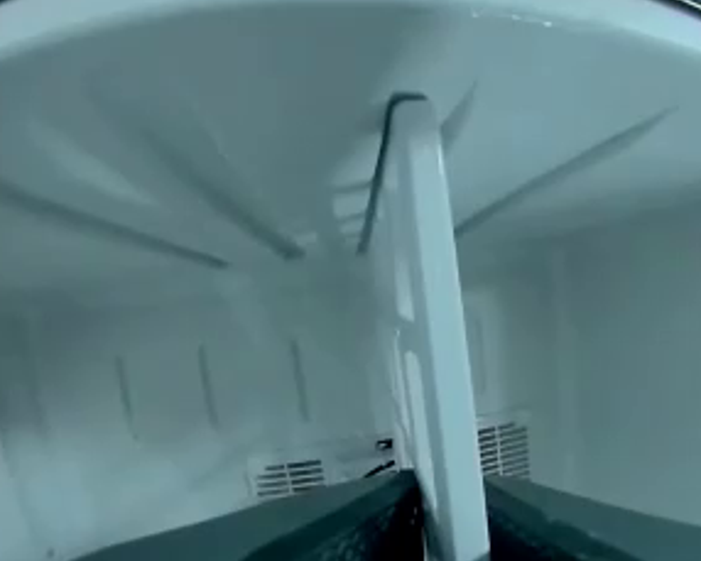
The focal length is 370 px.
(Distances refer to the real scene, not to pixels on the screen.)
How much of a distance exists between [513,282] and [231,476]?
23.3 centimetres

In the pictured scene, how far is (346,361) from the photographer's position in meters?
0.230

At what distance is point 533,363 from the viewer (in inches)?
9.18

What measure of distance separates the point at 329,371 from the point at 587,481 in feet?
0.669

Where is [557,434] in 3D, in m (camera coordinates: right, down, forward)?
(0.148, 0.115, 0.229)

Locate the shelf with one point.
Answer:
(430,417)

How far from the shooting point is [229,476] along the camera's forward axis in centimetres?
23.5

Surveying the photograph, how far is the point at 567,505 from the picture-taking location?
66 millimetres

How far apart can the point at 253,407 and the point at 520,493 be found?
0.622 ft

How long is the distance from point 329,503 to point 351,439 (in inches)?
6.06

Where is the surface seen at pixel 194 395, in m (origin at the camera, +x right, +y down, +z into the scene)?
(-0.103, 0.073, 0.236)

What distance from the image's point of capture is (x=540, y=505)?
0.069 meters

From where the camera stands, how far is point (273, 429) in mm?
231

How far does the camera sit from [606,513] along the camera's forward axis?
0.059 metres

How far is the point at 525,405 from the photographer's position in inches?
9.14
